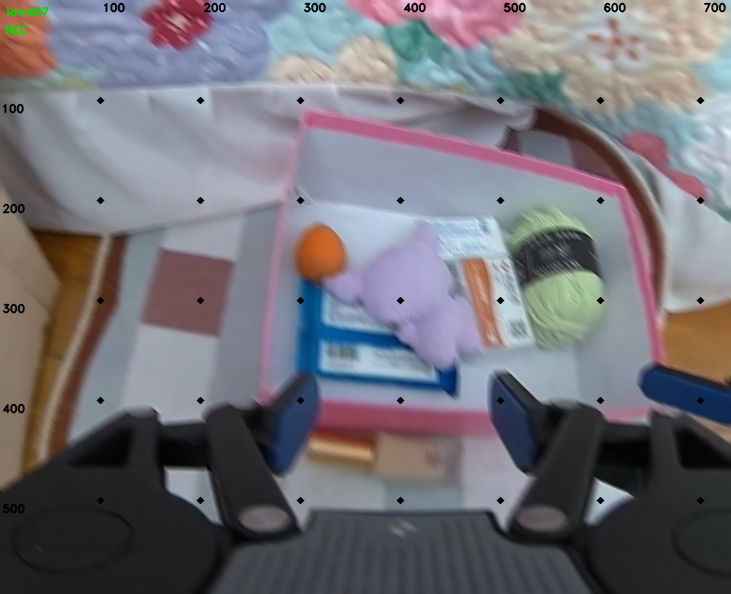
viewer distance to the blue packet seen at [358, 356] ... 13.5 in
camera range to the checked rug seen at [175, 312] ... 13.7 in
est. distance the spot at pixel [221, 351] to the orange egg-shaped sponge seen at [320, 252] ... 4.2 in
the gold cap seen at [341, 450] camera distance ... 12.2 in
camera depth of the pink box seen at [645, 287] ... 12.9 in
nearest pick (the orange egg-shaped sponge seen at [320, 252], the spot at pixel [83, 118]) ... the spot at pixel [83, 118]
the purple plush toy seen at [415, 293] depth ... 13.4 in
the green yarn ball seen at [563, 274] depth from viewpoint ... 14.0 in
